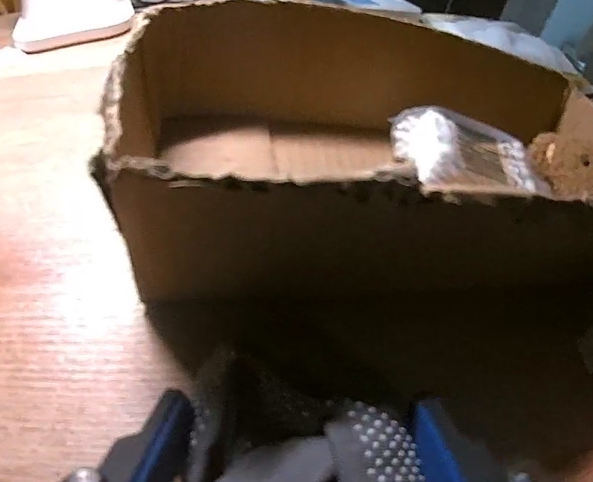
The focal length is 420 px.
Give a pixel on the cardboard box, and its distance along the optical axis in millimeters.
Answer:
[369,257], 132 millimeters

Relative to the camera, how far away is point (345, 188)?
3.88 inches

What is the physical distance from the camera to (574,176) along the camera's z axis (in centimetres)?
19.0

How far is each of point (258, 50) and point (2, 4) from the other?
0.349 m

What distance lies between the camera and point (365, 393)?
134 millimetres

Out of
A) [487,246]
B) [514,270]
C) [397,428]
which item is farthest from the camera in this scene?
[514,270]

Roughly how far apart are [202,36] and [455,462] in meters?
0.197

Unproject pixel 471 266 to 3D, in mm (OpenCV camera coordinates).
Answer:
(66, 8, 149)

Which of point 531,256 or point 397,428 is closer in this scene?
point 397,428

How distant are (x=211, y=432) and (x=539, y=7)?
2.476 metres

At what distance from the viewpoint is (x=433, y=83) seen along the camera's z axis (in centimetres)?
22.0

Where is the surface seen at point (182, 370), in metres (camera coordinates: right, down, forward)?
(-0.037, 0.042, 0.129)

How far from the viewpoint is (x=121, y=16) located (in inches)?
11.27

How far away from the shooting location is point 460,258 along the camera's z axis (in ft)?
0.463

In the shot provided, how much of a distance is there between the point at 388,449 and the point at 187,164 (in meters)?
0.148

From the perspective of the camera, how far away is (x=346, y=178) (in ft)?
0.317

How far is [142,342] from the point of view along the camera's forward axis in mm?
133

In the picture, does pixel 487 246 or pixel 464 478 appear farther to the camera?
pixel 487 246
